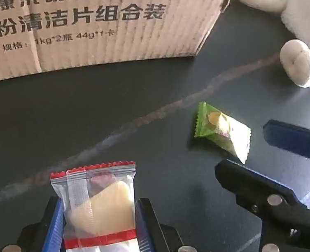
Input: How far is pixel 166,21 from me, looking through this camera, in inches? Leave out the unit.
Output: 6.4
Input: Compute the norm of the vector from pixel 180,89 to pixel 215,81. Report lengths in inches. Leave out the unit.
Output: 1.4
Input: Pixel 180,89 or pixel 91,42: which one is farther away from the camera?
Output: pixel 180,89
